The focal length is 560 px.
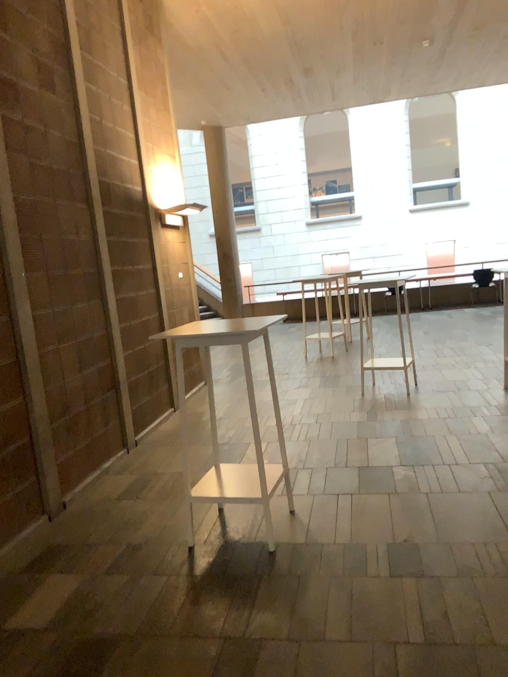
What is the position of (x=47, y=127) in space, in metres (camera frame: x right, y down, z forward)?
(-1.47, -1.49, 3.97)

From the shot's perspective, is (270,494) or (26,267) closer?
(270,494)

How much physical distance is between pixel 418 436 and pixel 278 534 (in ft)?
5.86

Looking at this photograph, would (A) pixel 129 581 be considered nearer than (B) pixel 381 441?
Yes

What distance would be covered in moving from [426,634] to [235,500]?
1171mm

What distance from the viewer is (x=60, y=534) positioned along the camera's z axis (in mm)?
3330

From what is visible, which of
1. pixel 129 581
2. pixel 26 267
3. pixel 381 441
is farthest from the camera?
pixel 381 441

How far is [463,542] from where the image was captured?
281 cm

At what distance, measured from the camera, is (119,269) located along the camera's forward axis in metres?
4.97

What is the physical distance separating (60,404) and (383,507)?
221 cm

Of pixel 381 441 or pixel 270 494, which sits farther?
pixel 381 441

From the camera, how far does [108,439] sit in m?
4.49

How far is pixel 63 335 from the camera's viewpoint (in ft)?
12.9

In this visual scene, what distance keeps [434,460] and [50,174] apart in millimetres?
3354

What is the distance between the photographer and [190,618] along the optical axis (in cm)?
242

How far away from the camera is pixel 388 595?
8.02 ft

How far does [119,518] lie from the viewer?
11.4 ft

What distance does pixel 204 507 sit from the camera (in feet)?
10.4

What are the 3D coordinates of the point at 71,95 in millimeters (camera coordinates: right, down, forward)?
(-1448, -1904, 4410)

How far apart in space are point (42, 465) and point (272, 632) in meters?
1.93

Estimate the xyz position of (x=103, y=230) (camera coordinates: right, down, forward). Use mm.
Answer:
(-1273, -893, 4688)

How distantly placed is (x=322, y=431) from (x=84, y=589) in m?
2.51

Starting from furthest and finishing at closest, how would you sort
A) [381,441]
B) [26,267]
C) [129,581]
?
[381,441]
[26,267]
[129,581]
